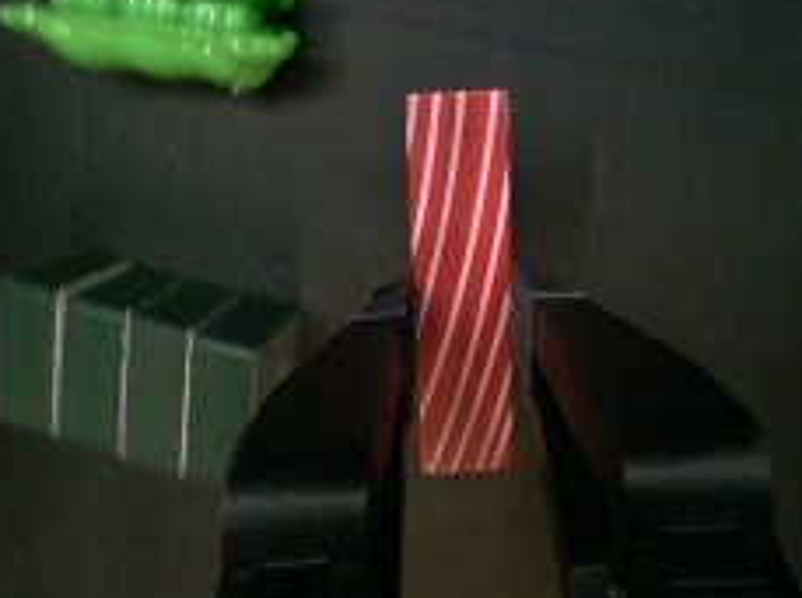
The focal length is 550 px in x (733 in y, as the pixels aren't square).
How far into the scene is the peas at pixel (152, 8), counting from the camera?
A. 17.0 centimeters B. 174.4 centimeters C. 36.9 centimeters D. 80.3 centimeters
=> A
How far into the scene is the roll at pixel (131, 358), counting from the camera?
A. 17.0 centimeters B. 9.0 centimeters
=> A
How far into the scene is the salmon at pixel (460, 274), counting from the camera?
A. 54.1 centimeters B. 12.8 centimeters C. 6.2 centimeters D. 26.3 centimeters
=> B
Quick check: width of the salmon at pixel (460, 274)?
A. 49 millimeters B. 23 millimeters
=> B
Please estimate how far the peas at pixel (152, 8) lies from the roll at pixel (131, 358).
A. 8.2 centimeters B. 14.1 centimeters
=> A
